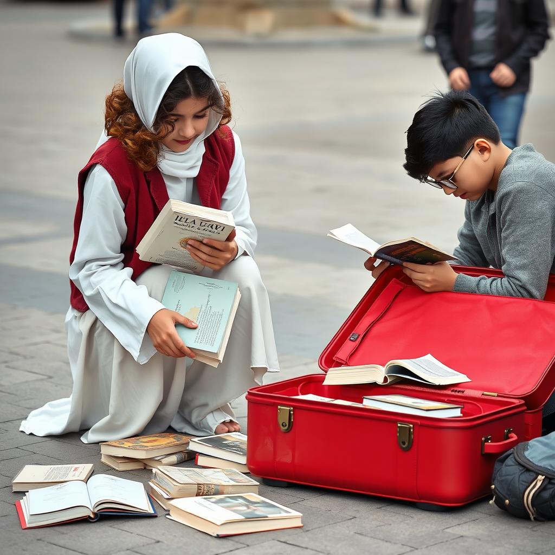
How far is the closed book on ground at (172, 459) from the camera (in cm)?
719.9
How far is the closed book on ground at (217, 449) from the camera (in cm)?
716.8
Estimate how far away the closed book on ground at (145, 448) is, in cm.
719.9
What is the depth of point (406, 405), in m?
6.445
